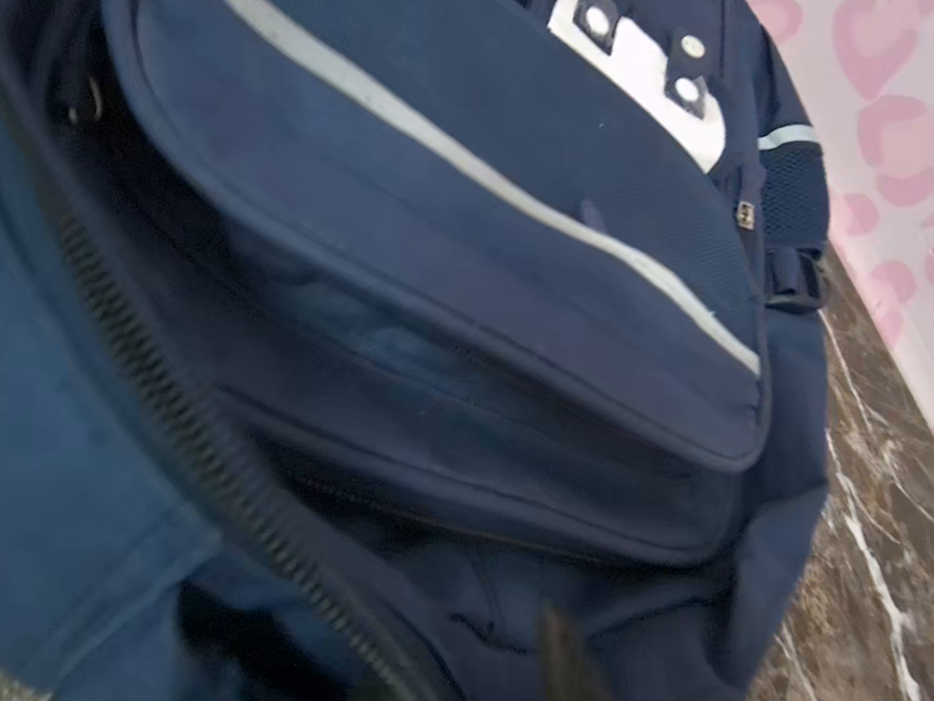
tool tip to the bag at (374, 177), distance please
Use centimeters.
9.2

